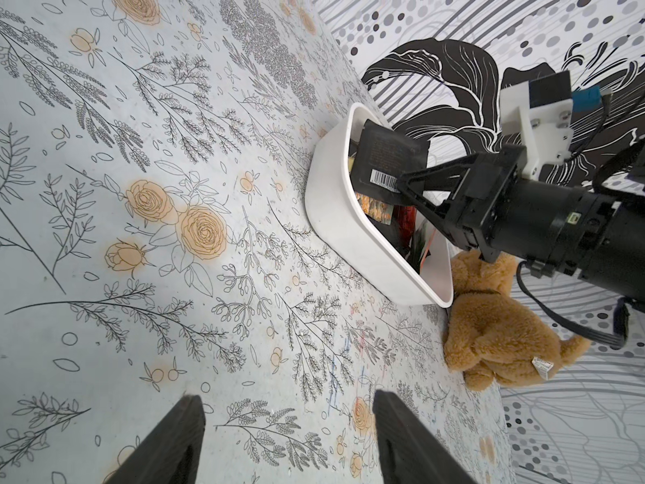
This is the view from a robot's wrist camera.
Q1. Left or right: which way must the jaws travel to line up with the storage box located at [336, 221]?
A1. The storage box located at [336, 221] is positioned to the gripper's right.

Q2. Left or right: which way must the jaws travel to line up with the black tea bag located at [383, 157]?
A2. The black tea bag located at [383, 157] is positioned to the gripper's right.

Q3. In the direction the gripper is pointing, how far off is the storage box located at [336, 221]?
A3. The forward distance from the fingertips along the gripper's pointing direction to the storage box located at [336, 221] is 190 millimeters.

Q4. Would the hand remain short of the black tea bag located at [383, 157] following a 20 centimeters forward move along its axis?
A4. Yep

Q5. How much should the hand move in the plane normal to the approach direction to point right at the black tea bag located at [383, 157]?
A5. The in-plane displacement from the gripper axis to the black tea bag located at [383, 157] amounts to 112 millimeters right and 33 millimeters up.

